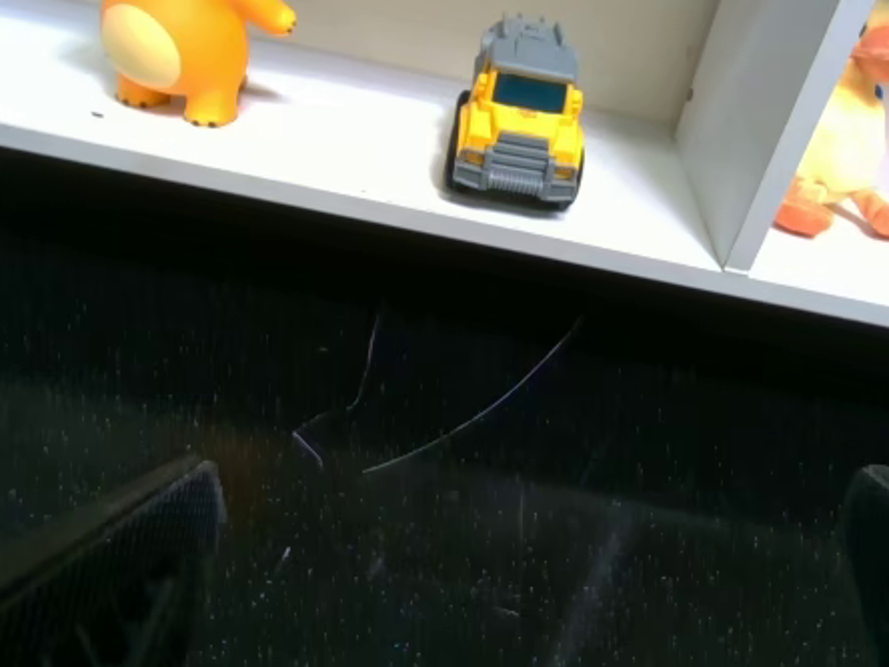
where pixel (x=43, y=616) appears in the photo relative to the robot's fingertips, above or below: Below.
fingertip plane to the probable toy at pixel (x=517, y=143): 21.9cm.
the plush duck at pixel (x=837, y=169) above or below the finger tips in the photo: Above.
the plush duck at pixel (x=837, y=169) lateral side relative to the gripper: Right.
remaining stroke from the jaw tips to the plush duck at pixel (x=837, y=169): 29.1cm.
